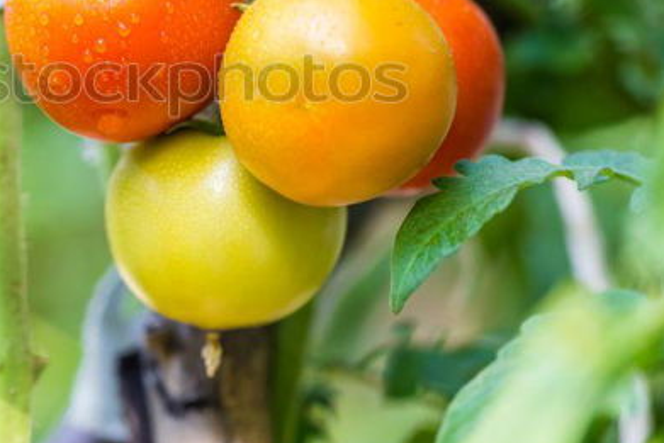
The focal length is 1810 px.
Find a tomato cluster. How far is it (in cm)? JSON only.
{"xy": [270, 85], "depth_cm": 36.0}
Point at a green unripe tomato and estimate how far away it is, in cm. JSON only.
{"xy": [214, 235], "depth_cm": 38.3}
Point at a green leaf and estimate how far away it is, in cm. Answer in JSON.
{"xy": [484, 204], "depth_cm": 36.2}
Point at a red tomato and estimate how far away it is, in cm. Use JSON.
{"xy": [121, 21], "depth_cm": 37.2}
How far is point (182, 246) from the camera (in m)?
0.386
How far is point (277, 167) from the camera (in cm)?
36.6
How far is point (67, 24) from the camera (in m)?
0.373
